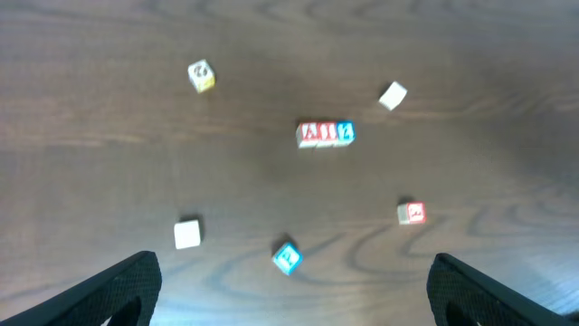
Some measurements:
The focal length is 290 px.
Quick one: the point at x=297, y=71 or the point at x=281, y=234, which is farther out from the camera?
point at x=297, y=71
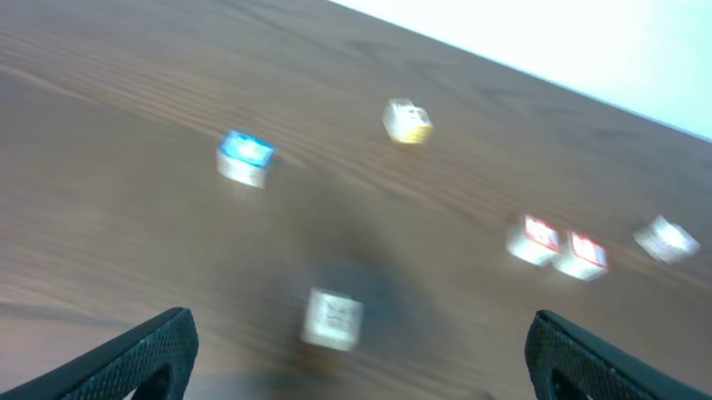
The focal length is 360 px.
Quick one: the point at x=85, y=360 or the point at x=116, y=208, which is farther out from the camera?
point at x=116, y=208
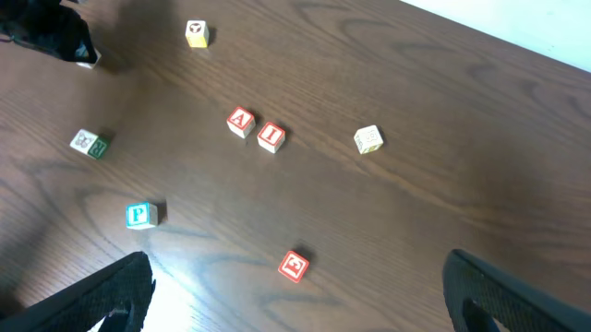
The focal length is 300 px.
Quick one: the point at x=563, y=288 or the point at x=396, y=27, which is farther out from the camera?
point at x=396, y=27
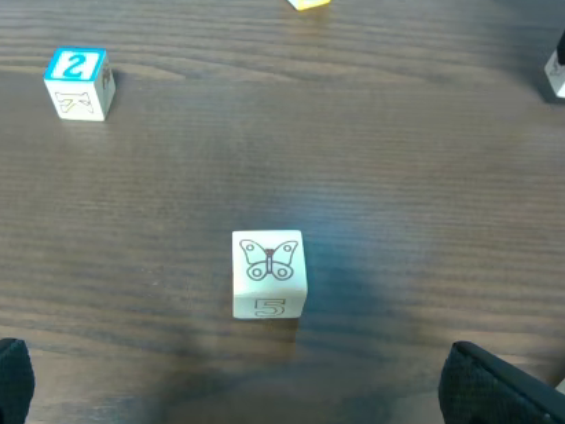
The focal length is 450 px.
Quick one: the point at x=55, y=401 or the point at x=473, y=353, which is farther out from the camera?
point at x=55, y=401
